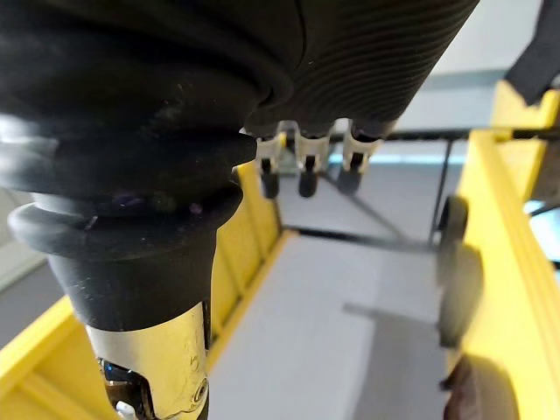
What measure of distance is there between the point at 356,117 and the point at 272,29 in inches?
2.50

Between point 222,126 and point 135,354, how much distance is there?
6.7cm

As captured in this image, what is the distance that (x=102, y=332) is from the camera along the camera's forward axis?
0.227ft

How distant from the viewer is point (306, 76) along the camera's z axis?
79mm

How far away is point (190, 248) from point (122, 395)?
0.053 m

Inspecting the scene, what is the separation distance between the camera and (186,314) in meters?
0.077

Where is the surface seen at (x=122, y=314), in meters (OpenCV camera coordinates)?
(-0.038, 0.024, 0.067)

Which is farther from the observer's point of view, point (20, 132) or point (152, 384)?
point (152, 384)

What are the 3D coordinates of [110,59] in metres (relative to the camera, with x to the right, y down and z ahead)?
(-0.026, -0.026, 0.042)

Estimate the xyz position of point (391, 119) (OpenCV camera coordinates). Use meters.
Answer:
(0.048, -0.041, 0.107)

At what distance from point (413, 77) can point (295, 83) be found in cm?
3.9

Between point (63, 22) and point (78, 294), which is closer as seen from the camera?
point (63, 22)

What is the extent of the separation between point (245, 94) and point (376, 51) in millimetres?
41

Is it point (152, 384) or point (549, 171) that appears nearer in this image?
point (152, 384)

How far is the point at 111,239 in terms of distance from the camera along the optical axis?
0.054 m

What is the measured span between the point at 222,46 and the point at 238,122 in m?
0.020

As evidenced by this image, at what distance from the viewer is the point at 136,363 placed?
0.076 meters

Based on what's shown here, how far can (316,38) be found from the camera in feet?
0.207

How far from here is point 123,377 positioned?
77 mm

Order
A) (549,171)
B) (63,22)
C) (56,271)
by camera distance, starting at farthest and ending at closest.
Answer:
(549,171), (56,271), (63,22)

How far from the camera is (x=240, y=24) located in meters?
0.048

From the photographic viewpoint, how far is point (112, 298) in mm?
65

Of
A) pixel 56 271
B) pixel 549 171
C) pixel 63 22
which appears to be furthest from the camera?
pixel 549 171
